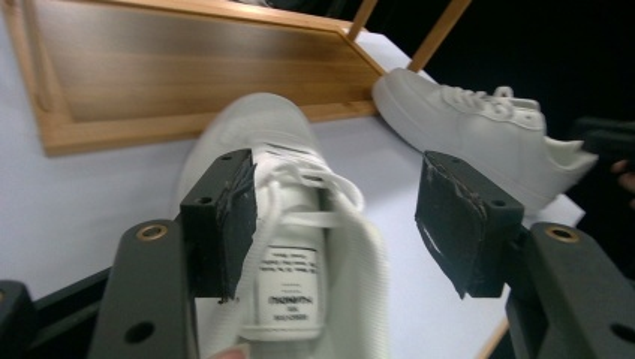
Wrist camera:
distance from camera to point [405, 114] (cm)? 40.1 cm
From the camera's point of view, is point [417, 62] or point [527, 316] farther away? point [417, 62]
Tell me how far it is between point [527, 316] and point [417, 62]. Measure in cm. 48.3 cm
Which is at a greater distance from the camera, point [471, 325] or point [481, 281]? point [471, 325]
